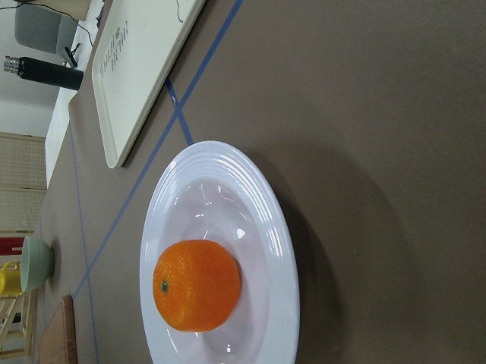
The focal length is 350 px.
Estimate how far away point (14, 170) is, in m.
2.15
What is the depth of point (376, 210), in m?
0.20
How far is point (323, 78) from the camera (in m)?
0.24
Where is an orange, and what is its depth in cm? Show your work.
Pixel: (196, 287)
Endpoints: (196, 240), (196, 331)
Apparent size = 331 - 240 = 91 px
True size ≈ 6.8 cm
Depth = focal length × true size / apparent size = 350 × 6.8 / 91 = 26.2 cm
